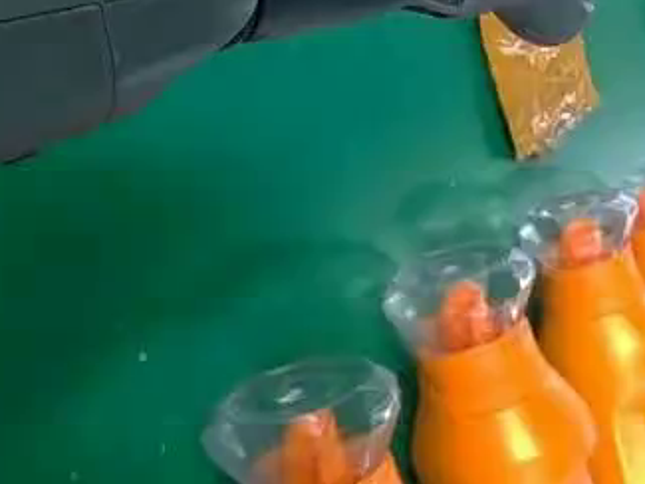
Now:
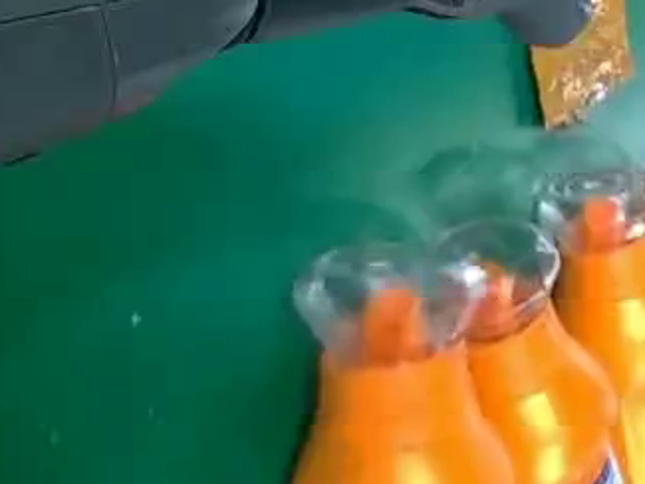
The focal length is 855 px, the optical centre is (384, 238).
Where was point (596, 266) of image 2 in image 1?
[574, 283]
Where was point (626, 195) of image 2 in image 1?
[600, 210]
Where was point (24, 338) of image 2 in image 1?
[40, 378]
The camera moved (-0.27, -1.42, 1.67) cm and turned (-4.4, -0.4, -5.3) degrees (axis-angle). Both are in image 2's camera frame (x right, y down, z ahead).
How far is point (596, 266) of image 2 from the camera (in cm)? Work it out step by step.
Match in image 1: (574, 283)
Lens distortion: small
Without the rotation = (574, 283) rotated by (4.4, 0.4, 5.3) degrees = (578, 235)
Shift in y = 235 − 266 = -31 px
Pixels from centre = 235 − 238 = -3 px
Depth = (focal length × move down − pixels from centre × move ahead) / shift = (855 × (-1.42) − (-3) × 1.67) / (-31) = (-1214.1 − (-5.01)) / (-31) = -1209.09 / (-31) = 39.0 cm
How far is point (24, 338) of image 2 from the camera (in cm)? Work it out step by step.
Match in image 1: (40, 378)
Lens distortion: small
Without the rotation = (40, 378) rotated by (4.4, 0.4, 5.3) degrees = (41, 279)
Shift in y = 279 − 338 = -59 px
Pixels from centre = 279 − 238 = 41 px
Depth = (focal length × move down − pixels from centre × move ahead) / shift = (855 × (-1.42) − 41 × 1.67) / (-59) = (-1214.1 − 68.47) / (-59) = -1282.57 / (-59) = 21.7 cm
